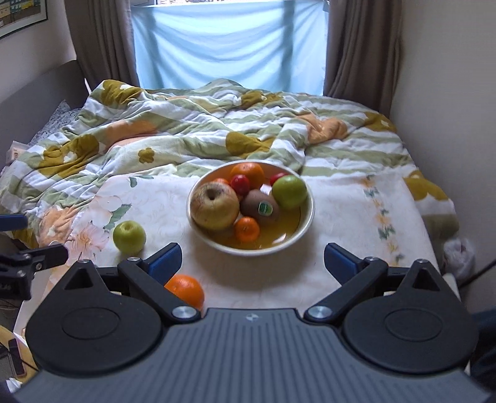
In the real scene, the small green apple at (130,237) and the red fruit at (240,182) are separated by 0.18m, point to point.
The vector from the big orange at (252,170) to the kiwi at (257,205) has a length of 0.07m.
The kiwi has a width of 0.04m.
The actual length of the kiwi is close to 0.06m.
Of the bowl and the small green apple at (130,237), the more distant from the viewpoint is the bowl.
